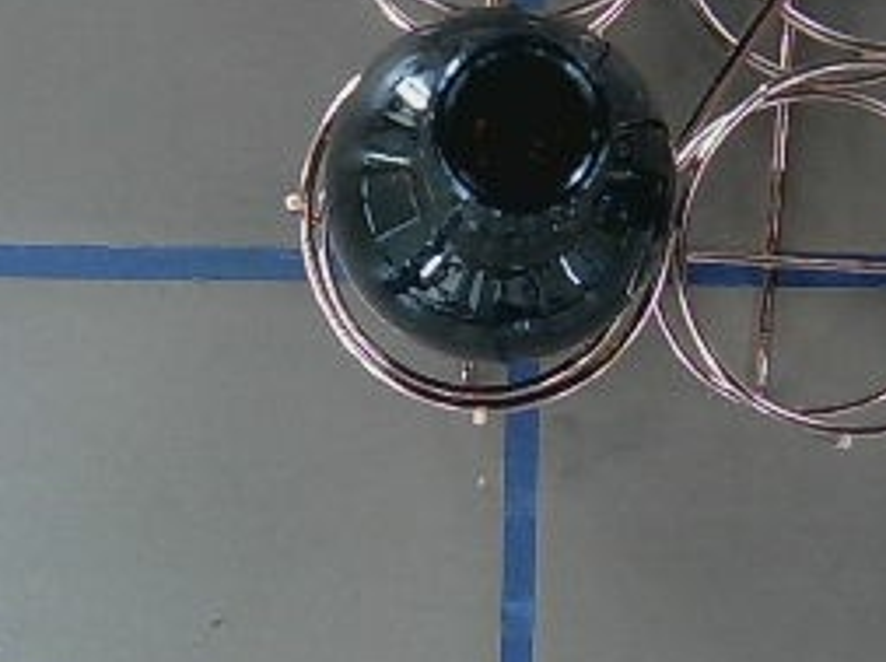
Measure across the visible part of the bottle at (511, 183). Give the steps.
Actual size ≈ 7.0 cm
Edges: (327, 183), (674, 183)
Apparent size = 674 - 327 = 347 px
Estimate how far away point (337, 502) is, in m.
0.49
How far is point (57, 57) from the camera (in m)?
0.48
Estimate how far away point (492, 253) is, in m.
0.31
